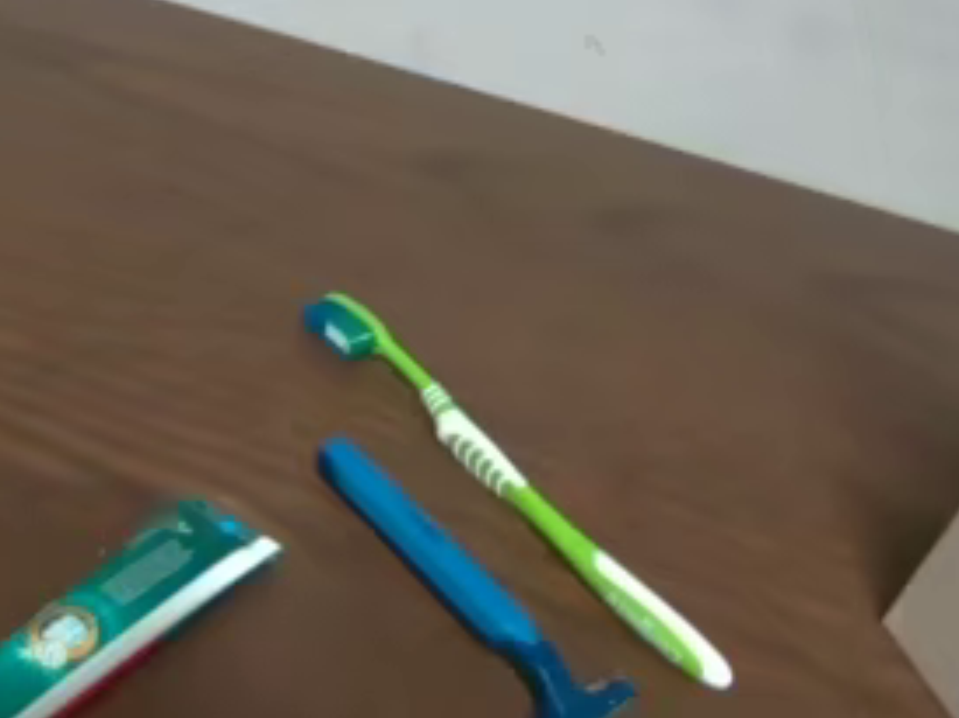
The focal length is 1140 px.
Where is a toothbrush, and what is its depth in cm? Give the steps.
Location: (337, 316)
Edges: (322, 303), (729, 682)
Size in the image = √((729 − 322)² + (682 − 303)²) = 556 px
Physical size ≈ 18.0 cm
Distance from the camera = focal length × physical size ÷ size in the image = 1140 × 18.0 ÷ 556 = 36.9 cm
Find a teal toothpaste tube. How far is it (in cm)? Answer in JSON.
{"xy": [197, 548], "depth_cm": 29.8}
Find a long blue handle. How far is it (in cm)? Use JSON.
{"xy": [484, 607], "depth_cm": 29.9}
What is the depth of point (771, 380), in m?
0.452
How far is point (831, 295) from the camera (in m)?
0.524
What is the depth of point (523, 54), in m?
0.604
